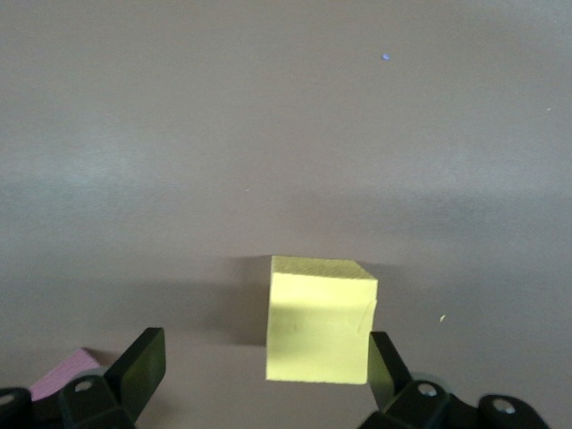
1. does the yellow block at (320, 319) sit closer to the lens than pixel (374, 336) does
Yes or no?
No
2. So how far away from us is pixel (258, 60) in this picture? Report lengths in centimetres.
24.2 cm
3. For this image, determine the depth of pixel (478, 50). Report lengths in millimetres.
248 mm
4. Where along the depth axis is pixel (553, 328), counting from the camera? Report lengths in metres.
0.267 m
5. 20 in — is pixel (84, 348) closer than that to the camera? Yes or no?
Yes
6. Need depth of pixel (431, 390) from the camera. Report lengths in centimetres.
10.4 cm
